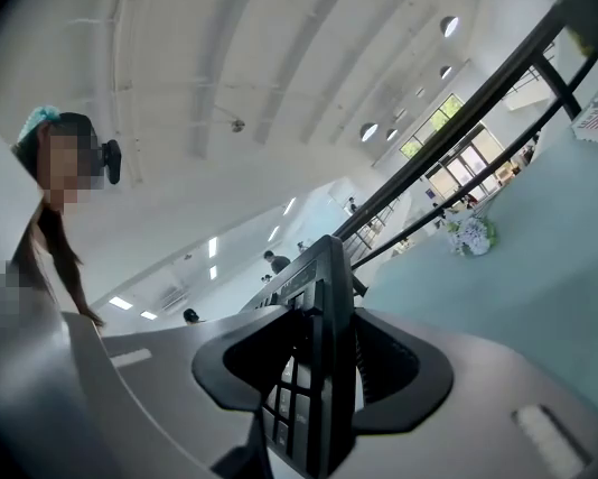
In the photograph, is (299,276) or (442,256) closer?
(299,276)

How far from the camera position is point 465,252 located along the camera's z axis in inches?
11.21

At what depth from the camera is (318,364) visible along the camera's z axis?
0.081 metres

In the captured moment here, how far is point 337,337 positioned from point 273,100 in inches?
139.85

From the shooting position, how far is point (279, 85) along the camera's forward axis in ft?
7.626

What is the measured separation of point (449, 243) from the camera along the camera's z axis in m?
0.375

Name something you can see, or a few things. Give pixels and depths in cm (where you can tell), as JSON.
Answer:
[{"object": "desk", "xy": [589, 248]}, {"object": "keyboard", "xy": [324, 283], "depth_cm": 10.6}]

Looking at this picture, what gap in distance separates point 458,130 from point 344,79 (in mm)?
3930

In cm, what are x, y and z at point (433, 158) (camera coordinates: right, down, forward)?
(47.7, -28.6, 44.8)

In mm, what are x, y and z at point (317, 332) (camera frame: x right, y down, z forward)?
(10, 54, 92)

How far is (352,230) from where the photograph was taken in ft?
2.744

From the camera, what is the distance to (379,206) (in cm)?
68.1

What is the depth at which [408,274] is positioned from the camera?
0.469 m

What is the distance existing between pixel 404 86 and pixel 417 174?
5.525m

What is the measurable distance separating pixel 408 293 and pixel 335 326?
16.72 inches

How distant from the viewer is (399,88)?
324.0cm

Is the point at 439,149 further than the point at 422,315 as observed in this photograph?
Yes

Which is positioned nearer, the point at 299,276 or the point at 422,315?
the point at 299,276
